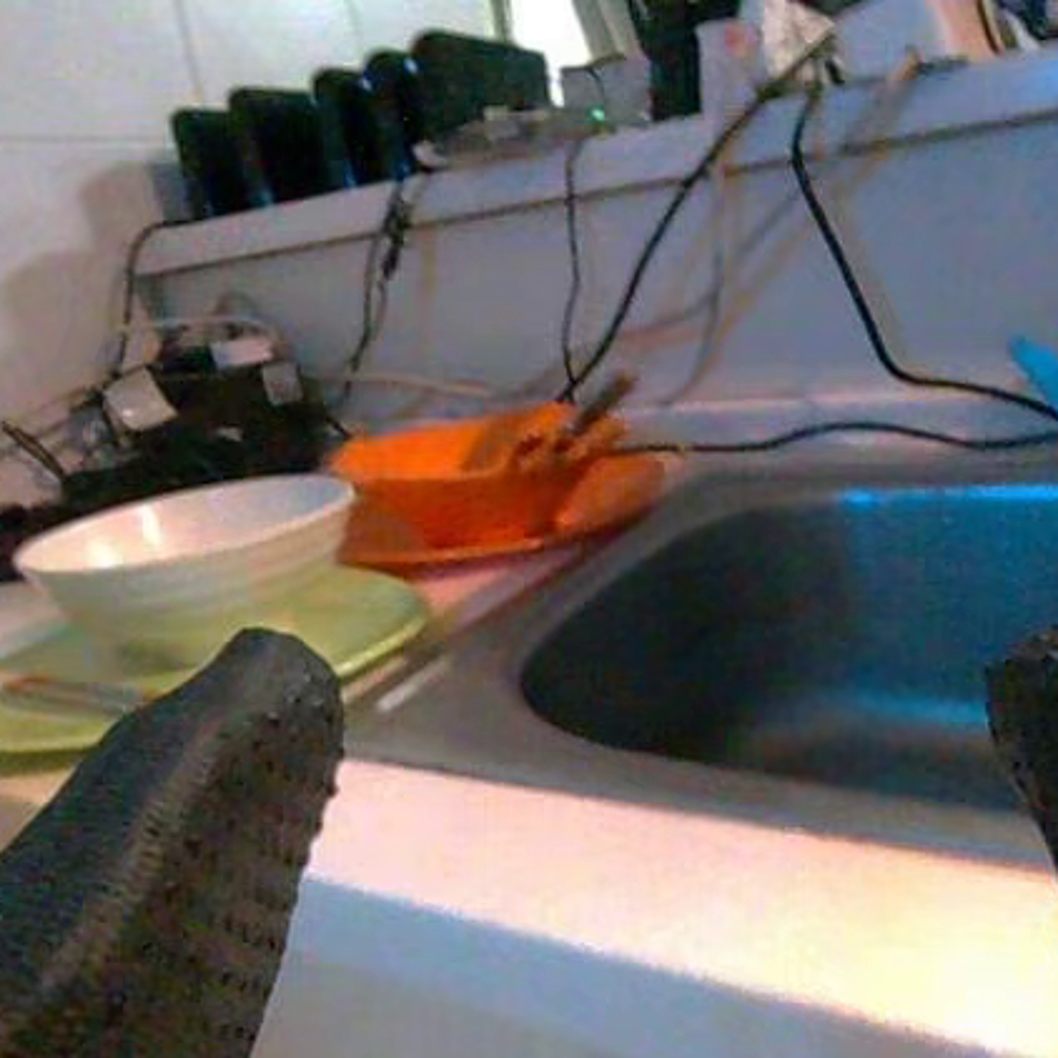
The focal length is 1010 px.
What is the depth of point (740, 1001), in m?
0.24
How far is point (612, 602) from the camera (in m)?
0.54
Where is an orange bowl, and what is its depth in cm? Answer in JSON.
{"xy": [462, 512], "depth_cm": 58.0}
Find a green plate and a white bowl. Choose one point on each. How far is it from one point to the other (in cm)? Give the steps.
Green plate: pixel (357, 615), depth: about 50.7 cm
White bowl: pixel (166, 575), depth: about 43.9 cm
Difference in the image plane: about 6.9 cm
Depth difference = 50.7 - 43.9 = 6.8 cm
Distance = sqrt(difference in the image plane^2 + depth difference^2) = sqrt(6.9^2 + 6.8^2) = 9.7 cm
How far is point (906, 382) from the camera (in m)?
0.65
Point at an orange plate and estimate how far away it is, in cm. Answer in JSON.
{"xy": [618, 487], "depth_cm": 61.3}
